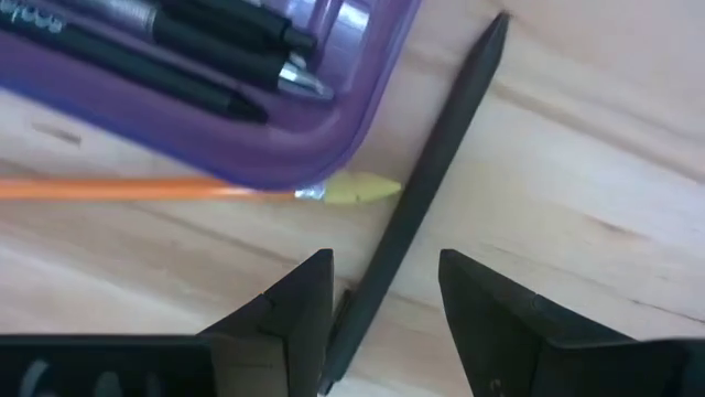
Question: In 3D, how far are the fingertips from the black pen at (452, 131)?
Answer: 46 millimetres

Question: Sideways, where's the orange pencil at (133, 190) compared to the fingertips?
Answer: left: 88 millimetres

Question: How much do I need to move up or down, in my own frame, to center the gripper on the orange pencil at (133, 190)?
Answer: up: 16 millimetres

